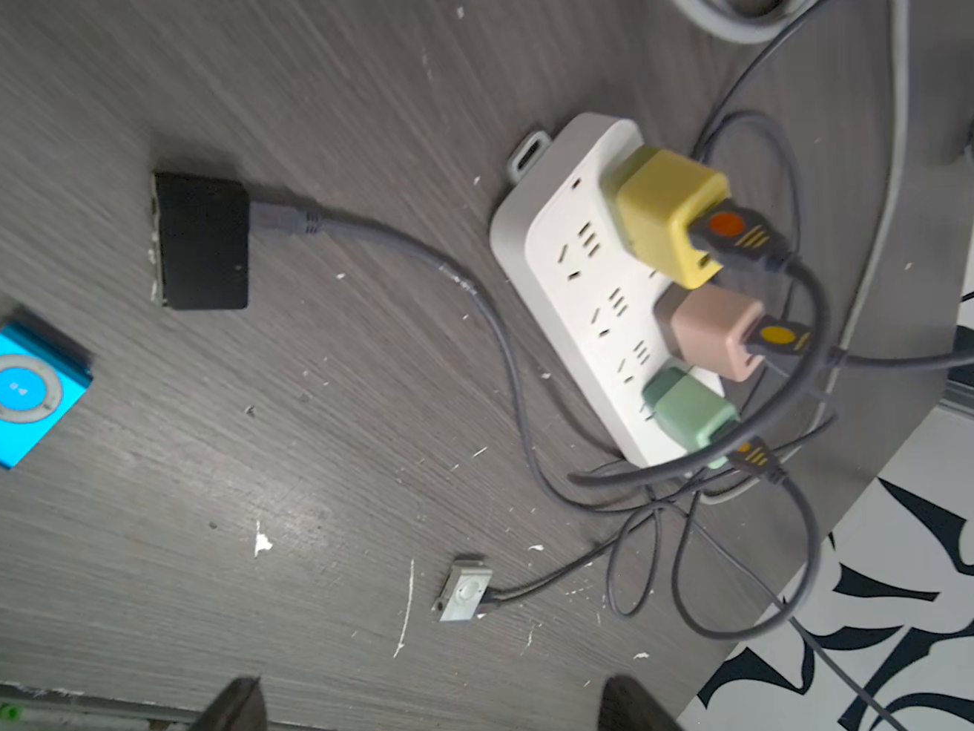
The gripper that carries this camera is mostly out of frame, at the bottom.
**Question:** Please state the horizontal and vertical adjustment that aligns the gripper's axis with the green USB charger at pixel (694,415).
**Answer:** Right by 147 mm, down by 28 mm.

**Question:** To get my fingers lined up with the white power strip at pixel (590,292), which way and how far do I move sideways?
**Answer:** Right by 81 mm.

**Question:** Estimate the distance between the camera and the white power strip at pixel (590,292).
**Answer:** Approx. 241 mm.

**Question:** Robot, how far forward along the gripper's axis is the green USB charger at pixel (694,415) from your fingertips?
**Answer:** Approx. 182 mm.

